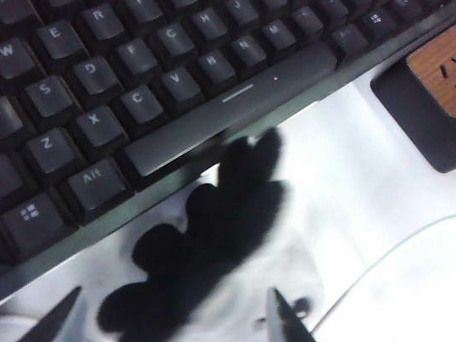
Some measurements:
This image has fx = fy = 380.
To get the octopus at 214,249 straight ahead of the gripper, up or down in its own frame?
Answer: Down.
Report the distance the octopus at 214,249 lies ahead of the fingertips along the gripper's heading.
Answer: 0.068 metres.
